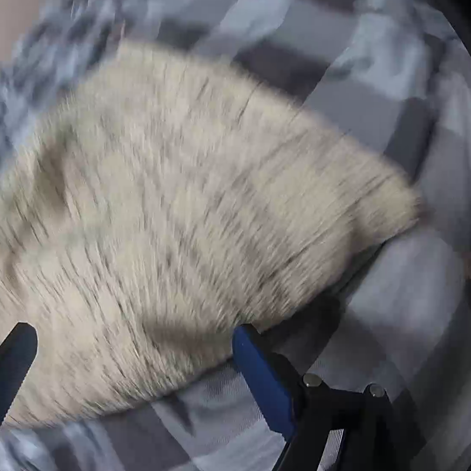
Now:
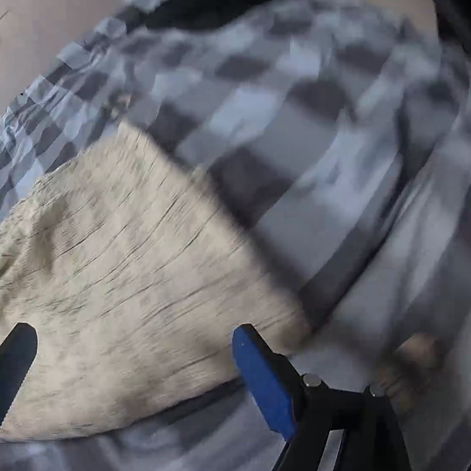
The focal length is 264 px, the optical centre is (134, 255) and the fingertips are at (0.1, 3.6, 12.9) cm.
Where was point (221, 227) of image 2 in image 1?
[269, 97]
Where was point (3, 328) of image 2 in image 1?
[12, 288]
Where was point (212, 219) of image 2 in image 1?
[255, 92]
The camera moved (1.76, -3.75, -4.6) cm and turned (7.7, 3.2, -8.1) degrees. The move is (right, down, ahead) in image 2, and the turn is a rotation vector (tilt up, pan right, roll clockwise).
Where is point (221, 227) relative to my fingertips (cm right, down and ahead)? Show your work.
Same point in image 1: (269, 97)
Lens distortion: too large to triangulate
Depth by eye ≈ 15.4 cm
Right of the camera ≈ 5.3 cm
Down from the camera ≈ -1.7 cm
From the fingertips = (right, down, depth) - fingertips = (5.3, -1.7, 15.4) - (0.1, 3.6, 12.9) = (5.2, -5.3, 2.5) cm
Between the fingers? no
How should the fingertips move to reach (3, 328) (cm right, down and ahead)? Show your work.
Same point in image 1: (12, 288)
Lens distortion: too large to triangulate
Depth by eye ≈ 25.0 cm
Right of the camera ≈ -14.1 cm
Down from the camera ≈ 7.9 cm
From the fingertips = (right, down, depth) - fingertips = (-14.1, 7.9, 25.0) - (0.1, 3.6, 12.9) = (-14.2, 4.3, 12.1) cm
Between the fingers? no
